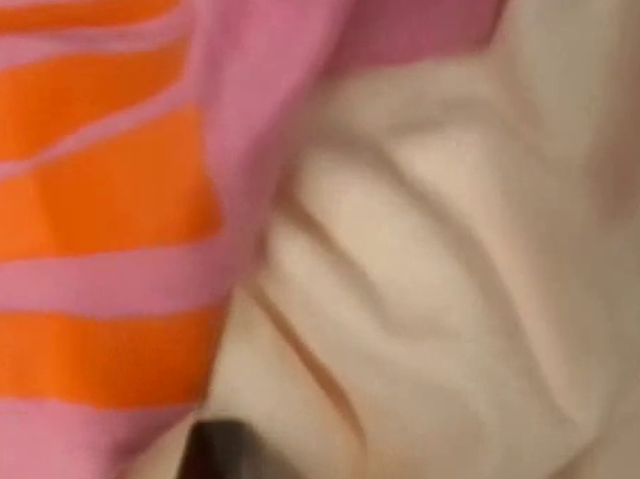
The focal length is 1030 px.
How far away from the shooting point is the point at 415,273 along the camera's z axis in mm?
156

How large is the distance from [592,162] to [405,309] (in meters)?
0.040

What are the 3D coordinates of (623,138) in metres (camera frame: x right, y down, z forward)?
(0.049, -0.016, 0.168)

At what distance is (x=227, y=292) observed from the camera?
0.151 metres

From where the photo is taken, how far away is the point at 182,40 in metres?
0.145

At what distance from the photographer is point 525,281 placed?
6.20 inches

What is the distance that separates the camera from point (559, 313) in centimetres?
15.8

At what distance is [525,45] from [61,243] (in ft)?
0.255

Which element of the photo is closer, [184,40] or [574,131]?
[184,40]

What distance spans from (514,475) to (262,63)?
7.4 centimetres

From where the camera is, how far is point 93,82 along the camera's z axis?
146 mm

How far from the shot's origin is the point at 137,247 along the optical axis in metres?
0.145

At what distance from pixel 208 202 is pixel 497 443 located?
58 mm

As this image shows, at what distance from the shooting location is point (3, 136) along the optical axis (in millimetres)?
147

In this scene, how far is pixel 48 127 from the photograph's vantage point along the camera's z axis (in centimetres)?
14.6

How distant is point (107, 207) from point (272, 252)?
2.7 centimetres

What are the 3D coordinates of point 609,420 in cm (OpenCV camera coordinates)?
(5.3, 3.3, 18.7)

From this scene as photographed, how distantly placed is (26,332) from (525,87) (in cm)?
8.5

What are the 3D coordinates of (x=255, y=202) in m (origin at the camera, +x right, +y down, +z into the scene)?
(-0.009, -0.005, 0.148)
